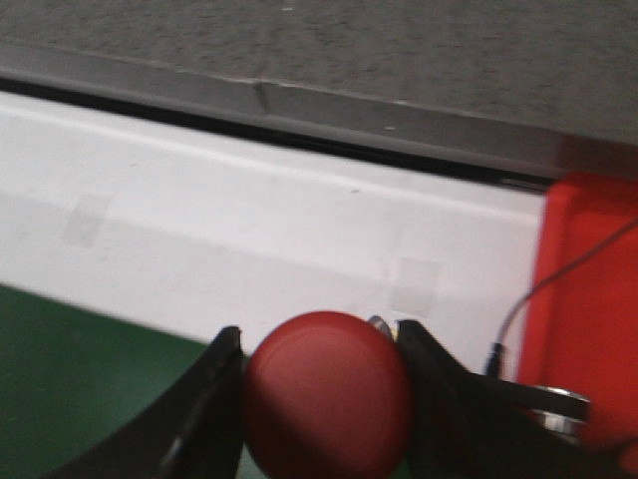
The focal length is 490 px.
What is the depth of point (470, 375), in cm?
8.9
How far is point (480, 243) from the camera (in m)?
0.353
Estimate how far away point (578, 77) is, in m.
0.284
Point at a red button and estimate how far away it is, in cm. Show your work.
Pixel: (329, 394)
Opposite edges: (243, 395), (411, 395)
Apparent size = 411 - 243 = 168 px
Real size ≈ 3.4 cm
Distance = focal length × real size / apparent size = 490 × 3.4 / 168 = 9.9 cm
